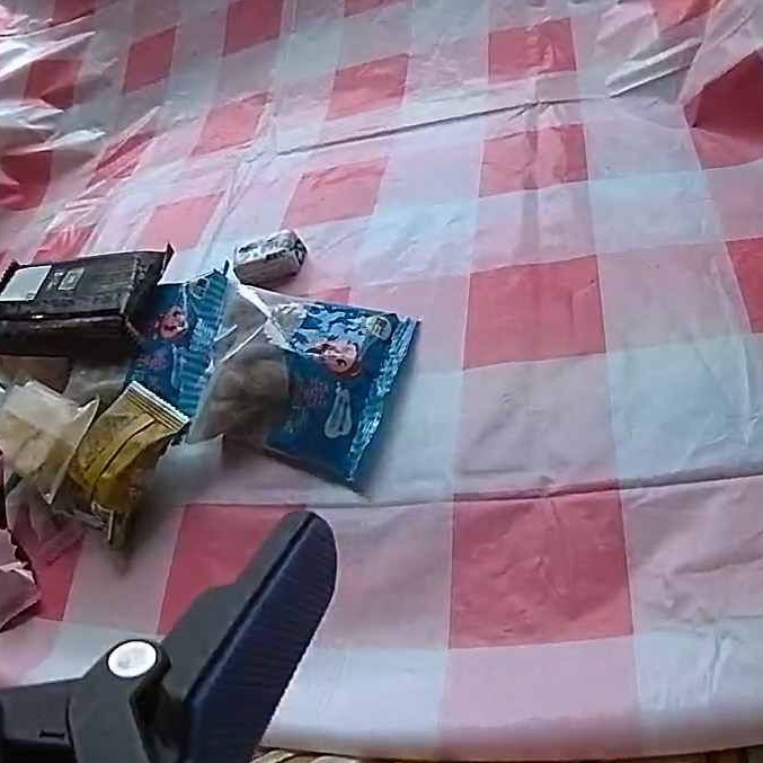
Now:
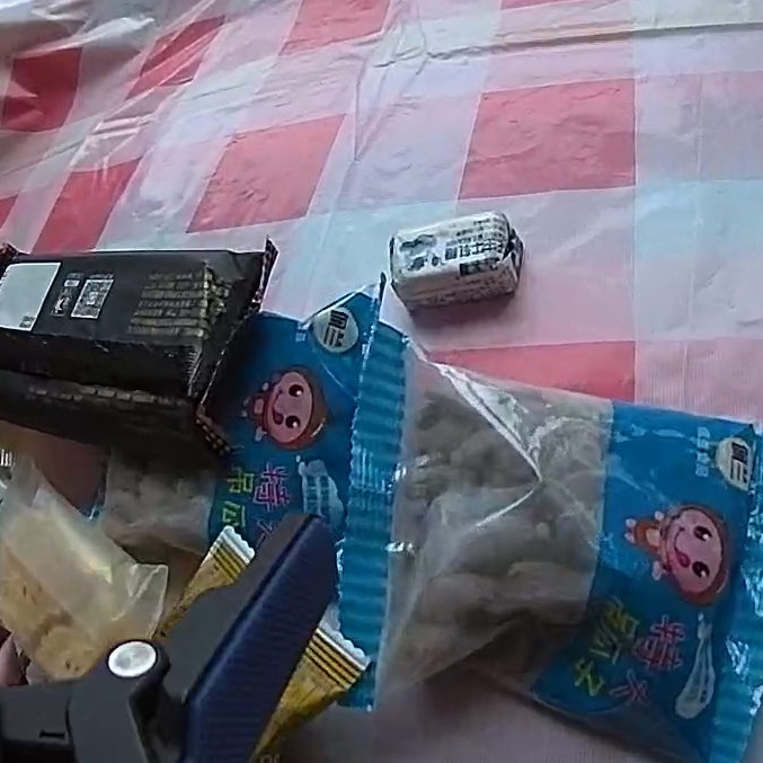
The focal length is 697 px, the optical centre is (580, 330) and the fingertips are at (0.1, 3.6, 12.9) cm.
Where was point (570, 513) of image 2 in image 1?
[277, 335]
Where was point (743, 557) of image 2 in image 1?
[377, 368]
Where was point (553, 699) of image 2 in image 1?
[277, 445]
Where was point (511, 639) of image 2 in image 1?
[261, 417]
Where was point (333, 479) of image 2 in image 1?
[187, 351]
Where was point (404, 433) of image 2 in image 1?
[221, 320]
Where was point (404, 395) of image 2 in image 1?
[223, 305]
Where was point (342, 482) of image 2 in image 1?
[190, 348]
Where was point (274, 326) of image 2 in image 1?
[169, 288]
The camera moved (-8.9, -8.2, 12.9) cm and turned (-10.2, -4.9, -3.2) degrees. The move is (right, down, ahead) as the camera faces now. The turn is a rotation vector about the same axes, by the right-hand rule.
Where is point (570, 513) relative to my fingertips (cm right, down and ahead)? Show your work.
Match in image 1: (277, 335)
Lens distortion: large, but it has little effect on this depth
With the camera's turn undone = (277, 335) rotated by (10.2, 4.9, 3.2) degrees = (345, 196)
Parallax in y = 196 - 513 = -317 px
Pixels from centre = 196 - 330 = -134 px
Depth = (focal length * move down - pixels from centre * move ahead) / parallax = (697 * (-8.2) - (-134) * 12.9) / (-317) = (-5715.4 - (-1728.6)) / (-317) = -3986.8 / (-317) = 12.6 cm
Right of the camera = (x - centre x) * depth / focal length = (570 - 580) * 12.6 / 697 = -0.2 cm
Down from the camera = (y - centre y) * depth / focal length = (513 - 330) * 12.6 / 697 = 3.3 cm
From the fingertips = (right, down, depth) - fingertips = (-0.2, 3.3, 12.6) - (0.1, 3.6, 12.9) = (-0.3, -0.3, -0.3) cm
Would closing now pinch that exact spot? yes
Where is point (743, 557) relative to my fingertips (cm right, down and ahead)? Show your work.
Match in image 1: (377, 368)
Lens distortion: large, but it has little effect on this depth
With the camera's turn undone = (377, 368) rotated by (10.2, 4.9, 3.2) degrees = (441, 234)
Parallax in y = 234 - 557 = -323 px
Pixels from centre = 234 - 330 = -96 px
Depth = (focal length * move down - pixels from centre * move ahead) / parallax = (697 * (-8.2) - (-96) * 12.9) / (-323) = (-5715.4 - (-1238.4)) / (-323) = -4477 / (-323) = 13.9 cm
Right of the camera: about 3.4 cm
Down from the camera: about 4.8 cm
From the fingertips = (right, down, depth) - fingertips = (3.4, 4.8, 13.9) - (0.1, 3.6, 12.9) = (3.3, 1.2, 1.0) cm
Would closing now pinch that exact spot? maybe
